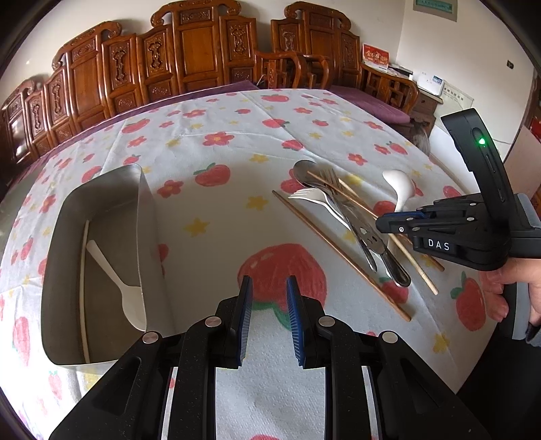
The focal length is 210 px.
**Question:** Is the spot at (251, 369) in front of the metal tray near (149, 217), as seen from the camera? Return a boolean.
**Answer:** true

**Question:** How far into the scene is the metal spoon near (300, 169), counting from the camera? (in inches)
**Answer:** 10.4 inches

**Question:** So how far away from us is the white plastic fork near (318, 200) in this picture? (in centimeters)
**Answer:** 21.7 centimeters

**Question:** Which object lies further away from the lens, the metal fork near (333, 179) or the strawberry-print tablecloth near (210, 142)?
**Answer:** the strawberry-print tablecloth

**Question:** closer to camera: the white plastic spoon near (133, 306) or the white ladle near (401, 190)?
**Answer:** the white plastic spoon

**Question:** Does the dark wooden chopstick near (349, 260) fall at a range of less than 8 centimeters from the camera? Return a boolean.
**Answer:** false

